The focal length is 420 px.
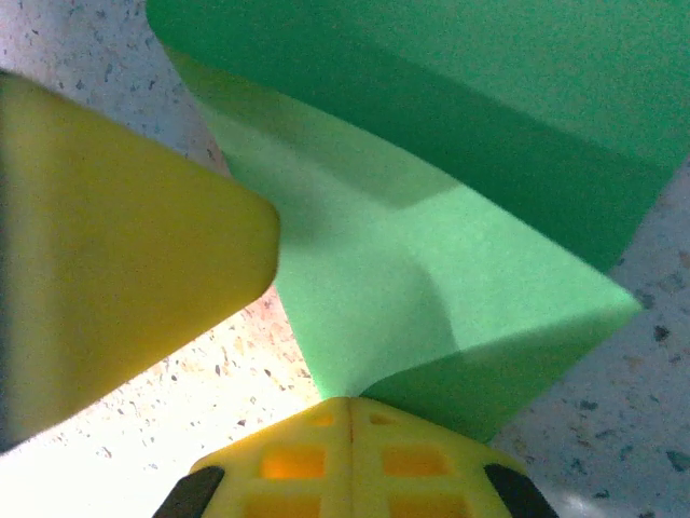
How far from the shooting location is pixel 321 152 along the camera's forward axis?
0.084m

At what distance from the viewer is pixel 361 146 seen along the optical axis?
0.263 ft

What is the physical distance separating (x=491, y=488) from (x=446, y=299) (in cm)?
3.1

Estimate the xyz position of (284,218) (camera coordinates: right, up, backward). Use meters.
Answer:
(-0.013, 0.010, -0.090)

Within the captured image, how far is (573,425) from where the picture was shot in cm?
7.2

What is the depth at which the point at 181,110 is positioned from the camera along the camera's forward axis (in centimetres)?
10.1

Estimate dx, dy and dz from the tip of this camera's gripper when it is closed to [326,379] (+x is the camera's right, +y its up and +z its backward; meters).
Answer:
(-0.006, 0.009, -0.002)

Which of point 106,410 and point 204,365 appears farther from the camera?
point 106,410

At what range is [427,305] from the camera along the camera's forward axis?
3.10 inches

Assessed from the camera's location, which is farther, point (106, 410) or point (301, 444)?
point (106, 410)

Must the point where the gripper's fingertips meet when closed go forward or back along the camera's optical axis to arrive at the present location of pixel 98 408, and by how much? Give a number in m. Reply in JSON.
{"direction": "forward", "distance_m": 0.054}

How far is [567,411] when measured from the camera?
7.2 cm

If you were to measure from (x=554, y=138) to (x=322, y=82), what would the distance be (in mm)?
44

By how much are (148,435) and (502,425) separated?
11.2cm

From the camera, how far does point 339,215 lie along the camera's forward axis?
85 millimetres

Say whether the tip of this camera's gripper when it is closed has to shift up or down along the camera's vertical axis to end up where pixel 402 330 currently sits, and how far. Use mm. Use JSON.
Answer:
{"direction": "up", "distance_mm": 21}

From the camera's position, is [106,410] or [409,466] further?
[106,410]

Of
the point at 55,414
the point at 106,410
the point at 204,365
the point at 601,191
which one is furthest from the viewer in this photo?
the point at 106,410

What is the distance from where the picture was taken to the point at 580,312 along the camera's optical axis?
0.217ft

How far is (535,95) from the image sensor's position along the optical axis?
0.212 feet

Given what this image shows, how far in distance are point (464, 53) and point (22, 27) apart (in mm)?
134

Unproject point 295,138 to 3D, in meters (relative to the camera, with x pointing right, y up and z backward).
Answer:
(-0.010, 0.026, -0.087)

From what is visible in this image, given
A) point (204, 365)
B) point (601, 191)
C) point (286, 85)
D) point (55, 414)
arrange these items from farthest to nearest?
point (204, 365), point (286, 85), point (601, 191), point (55, 414)

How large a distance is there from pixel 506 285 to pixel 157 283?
54mm

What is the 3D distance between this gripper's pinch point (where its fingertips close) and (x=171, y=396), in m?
0.062

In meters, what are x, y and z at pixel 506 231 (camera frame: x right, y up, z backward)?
(0.026, 0.005, -0.070)

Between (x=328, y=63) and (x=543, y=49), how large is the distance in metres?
0.038
